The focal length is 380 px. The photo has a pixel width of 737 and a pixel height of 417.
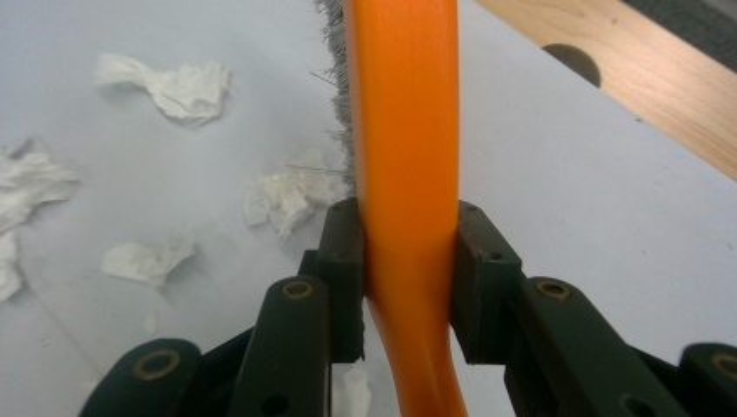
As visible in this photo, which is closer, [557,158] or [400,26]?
[400,26]

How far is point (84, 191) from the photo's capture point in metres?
0.20

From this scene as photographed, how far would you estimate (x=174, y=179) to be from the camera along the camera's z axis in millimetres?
203

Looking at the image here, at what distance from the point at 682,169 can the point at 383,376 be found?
0.680ft

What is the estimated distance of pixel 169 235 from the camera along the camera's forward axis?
0.634 feet

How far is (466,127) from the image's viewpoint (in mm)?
220

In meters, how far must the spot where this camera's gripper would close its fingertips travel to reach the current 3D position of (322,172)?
0.10

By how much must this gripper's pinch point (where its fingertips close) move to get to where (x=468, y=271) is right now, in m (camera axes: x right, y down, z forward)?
(0.012, 0.007, -0.033)

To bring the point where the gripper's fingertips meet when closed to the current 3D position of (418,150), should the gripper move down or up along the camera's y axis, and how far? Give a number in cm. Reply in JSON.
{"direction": "up", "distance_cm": 1.9}

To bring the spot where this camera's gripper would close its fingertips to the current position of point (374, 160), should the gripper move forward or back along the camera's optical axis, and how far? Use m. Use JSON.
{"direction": "back", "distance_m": 0.030}

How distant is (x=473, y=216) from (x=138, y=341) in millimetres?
169

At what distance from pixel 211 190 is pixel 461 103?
151 millimetres

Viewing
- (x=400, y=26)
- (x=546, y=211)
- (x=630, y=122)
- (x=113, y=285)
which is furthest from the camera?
(x=630, y=122)

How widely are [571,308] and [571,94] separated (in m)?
0.21

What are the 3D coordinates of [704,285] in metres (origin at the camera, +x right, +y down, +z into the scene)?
(0.177, 0.041, 0.197)

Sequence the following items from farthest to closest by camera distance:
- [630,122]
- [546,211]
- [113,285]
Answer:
[630,122] → [546,211] → [113,285]

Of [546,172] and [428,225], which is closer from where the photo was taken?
[428,225]

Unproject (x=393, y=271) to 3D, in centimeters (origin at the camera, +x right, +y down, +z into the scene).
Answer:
(0.6, 1.5, 8.8)

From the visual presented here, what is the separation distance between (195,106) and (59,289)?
11.4 centimetres

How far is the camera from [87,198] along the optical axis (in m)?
0.20

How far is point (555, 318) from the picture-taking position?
0.205ft

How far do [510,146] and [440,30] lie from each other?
158 millimetres

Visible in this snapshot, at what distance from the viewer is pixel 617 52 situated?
10.70 inches

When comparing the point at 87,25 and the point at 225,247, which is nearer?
the point at 225,247

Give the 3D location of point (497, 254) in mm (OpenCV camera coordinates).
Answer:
(27, 9, 77)

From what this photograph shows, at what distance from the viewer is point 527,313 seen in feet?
0.22

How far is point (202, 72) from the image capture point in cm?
22.0
